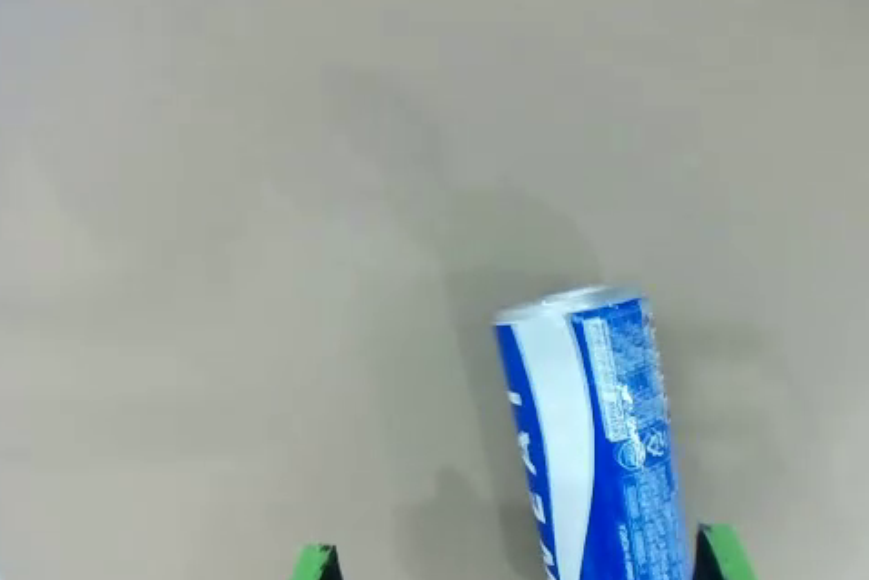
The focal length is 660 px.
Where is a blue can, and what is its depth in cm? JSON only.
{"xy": [579, 350], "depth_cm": 18.5}
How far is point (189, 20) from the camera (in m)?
0.230
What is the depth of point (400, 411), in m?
0.237
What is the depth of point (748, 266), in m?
0.223
